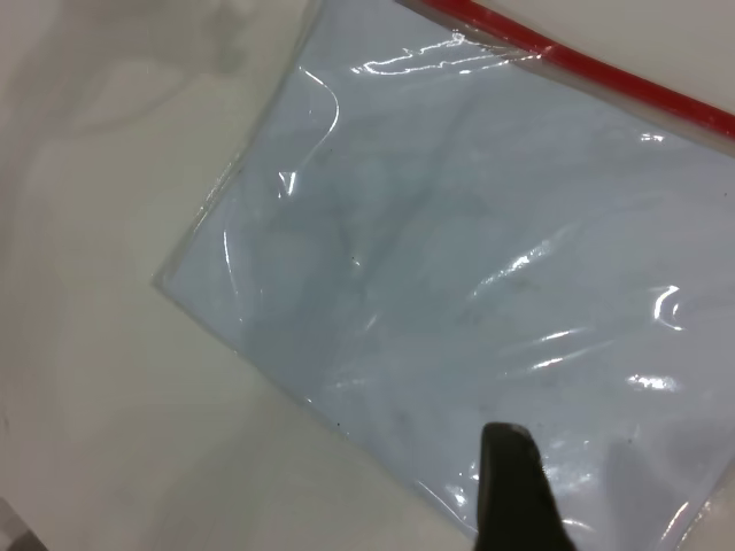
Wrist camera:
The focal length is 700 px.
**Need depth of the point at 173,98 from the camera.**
44.7 cm

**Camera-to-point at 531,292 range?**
33.5 cm

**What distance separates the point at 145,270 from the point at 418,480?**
21.2 cm

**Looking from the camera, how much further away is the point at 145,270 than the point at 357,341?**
6.9 cm

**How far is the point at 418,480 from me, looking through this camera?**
33.7 cm

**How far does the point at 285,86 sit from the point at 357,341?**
15.6 cm

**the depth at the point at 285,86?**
40.6 cm

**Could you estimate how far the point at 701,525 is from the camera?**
29.0 cm

